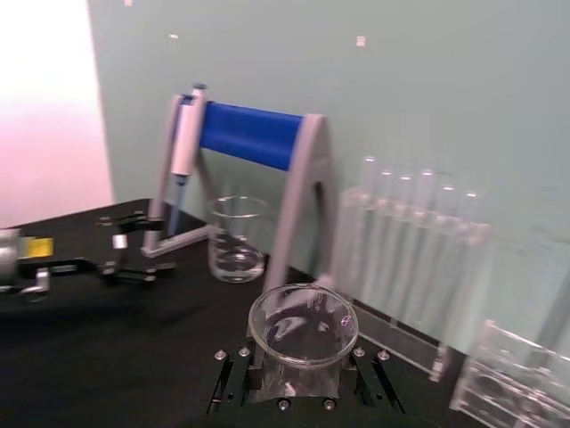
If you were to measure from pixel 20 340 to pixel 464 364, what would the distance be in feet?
1.77

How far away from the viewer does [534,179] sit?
34.7cm

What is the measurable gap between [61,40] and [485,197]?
39.84 inches

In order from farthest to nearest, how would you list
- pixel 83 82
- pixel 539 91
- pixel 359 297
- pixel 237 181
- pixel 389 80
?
1. pixel 83 82
2. pixel 237 181
3. pixel 359 297
4. pixel 389 80
5. pixel 539 91

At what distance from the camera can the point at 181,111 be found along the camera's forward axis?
0.52m

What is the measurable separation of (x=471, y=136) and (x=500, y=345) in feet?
0.78

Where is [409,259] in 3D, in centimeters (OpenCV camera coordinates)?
(16.4, 5.8, 45.3)

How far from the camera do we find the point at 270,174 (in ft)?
2.00

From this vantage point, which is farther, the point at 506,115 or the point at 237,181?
the point at 237,181

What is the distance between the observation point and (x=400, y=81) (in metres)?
0.41

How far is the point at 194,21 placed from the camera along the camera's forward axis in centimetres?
63.7

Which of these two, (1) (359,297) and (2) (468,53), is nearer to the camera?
(2) (468,53)

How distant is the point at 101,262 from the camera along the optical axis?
369 millimetres

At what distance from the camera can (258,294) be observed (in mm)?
531

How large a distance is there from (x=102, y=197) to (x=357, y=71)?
3.010 feet

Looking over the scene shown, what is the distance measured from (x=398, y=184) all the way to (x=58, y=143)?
3.062ft

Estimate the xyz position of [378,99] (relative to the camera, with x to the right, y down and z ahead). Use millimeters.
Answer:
(119, -144, 437)

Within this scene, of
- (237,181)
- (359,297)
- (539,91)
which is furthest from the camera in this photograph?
(237,181)

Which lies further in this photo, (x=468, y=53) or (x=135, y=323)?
(x=135, y=323)

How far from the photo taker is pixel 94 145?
101.2 cm

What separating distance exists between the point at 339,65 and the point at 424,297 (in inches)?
12.75

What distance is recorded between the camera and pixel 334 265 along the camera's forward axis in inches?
18.09

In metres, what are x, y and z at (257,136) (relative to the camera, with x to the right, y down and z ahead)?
(-0.033, -0.101, 0.459)
